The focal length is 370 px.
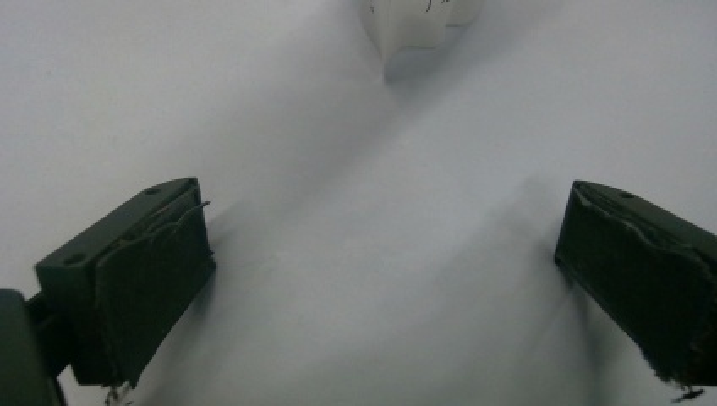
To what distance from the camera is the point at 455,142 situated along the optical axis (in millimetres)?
112

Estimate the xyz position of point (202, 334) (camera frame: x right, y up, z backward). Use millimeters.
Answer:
(-37, -32, -88)

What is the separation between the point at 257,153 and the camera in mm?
109

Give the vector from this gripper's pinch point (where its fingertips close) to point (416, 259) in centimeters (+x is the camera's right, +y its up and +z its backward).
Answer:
(0.5, -0.9, 1.6)

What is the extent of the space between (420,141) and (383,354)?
0.202 ft

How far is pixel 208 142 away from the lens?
110 mm

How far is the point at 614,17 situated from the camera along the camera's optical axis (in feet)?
0.444

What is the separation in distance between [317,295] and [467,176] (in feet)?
0.179

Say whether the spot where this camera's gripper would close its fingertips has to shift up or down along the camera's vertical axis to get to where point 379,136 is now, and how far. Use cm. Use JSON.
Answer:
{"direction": "up", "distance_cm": 2.7}

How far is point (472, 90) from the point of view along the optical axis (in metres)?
0.120

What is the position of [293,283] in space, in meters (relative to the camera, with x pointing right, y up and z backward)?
(-0.016, -0.021, -0.093)

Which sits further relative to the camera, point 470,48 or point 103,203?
point 470,48

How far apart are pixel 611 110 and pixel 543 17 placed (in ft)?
0.145

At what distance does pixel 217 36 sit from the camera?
127 millimetres

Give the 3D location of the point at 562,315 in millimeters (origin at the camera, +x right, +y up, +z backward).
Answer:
(52, -29, -92)

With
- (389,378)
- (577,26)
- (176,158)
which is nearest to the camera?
(389,378)

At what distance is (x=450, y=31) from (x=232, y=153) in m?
0.088

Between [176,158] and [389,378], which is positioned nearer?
[389,378]

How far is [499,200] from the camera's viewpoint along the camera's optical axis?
10.4 centimetres

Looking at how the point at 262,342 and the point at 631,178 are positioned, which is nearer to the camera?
the point at 262,342

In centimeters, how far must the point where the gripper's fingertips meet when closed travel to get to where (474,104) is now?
4.7

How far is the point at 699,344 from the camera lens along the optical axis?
0.057 meters

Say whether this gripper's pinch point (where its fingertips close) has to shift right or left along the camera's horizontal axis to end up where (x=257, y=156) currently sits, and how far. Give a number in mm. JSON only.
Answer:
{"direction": "left", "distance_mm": 40}

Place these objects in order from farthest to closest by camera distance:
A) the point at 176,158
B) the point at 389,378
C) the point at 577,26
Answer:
the point at 577,26
the point at 176,158
the point at 389,378

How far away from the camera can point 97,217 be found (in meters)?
0.100
